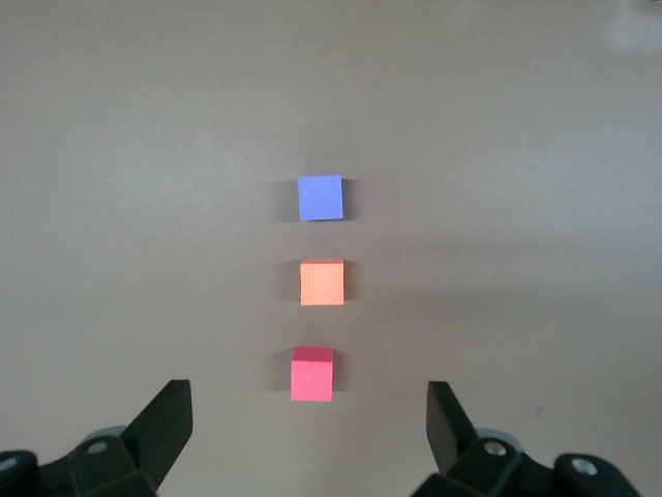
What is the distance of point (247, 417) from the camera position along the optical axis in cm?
66.1

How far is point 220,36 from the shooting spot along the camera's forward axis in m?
0.59

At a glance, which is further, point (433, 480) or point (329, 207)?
point (329, 207)

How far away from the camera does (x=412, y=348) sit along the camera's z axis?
2.126 ft

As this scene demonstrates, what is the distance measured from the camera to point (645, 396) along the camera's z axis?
661mm

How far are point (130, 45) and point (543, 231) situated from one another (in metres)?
0.69

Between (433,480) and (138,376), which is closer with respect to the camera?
(433,480)

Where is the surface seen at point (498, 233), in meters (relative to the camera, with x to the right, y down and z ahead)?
(0.257, -0.031, 0.628)

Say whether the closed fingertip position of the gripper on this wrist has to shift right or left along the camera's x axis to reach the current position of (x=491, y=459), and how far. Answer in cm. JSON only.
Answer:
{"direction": "right", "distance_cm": 5.0}

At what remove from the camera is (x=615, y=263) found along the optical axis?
63.5 centimetres

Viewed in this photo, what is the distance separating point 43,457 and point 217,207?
0.51 metres

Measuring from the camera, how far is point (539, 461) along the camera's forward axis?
0.67m

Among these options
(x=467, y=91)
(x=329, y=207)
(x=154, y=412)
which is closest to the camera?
(x=154, y=412)

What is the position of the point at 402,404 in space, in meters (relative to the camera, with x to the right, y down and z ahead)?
(0.113, 0.249, 0.659)

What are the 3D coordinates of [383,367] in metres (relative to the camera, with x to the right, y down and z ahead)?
(0.080, 0.185, 0.651)

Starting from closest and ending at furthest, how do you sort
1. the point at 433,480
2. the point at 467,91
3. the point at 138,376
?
1. the point at 433,480
2. the point at 467,91
3. the point at 138,376

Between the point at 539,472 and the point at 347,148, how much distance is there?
1.812 ft

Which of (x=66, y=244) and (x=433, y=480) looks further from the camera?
(x=66, y=244)

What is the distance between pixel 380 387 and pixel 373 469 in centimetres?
14.6

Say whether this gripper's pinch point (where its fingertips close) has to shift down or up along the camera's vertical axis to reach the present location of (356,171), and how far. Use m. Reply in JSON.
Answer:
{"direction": "up", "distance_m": 0.187}

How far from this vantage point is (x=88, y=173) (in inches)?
23.96

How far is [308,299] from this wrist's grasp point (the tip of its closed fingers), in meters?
0.41

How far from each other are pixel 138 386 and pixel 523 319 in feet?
2.09

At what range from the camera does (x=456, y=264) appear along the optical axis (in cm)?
63.3

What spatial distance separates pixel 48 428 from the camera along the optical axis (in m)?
0.66

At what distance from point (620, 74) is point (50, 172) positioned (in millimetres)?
879

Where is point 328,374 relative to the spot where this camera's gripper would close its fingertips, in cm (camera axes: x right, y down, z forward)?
(0.2, 11.6, 42.6)
